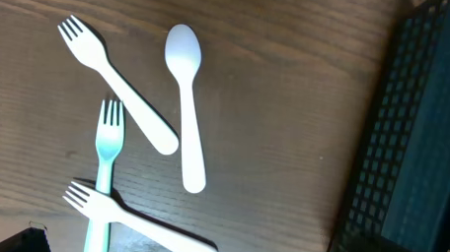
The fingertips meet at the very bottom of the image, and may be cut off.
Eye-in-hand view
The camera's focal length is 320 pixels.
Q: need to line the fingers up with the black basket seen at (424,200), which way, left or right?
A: Right.
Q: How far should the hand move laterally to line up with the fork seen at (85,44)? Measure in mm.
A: 100mm to the left.
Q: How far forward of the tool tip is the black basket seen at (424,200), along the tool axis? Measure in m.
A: Around 0.186m.
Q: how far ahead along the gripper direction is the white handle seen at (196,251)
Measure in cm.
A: Around 15.9cm.
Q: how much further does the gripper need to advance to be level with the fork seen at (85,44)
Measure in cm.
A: Around 23.1cm.
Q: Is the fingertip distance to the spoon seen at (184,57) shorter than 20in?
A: Yes.
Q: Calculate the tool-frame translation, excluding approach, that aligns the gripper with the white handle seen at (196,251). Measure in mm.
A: 3mm to the right and 169mm down.
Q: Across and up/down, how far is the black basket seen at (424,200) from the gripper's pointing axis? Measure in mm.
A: 231mm to the right and 128mm down.
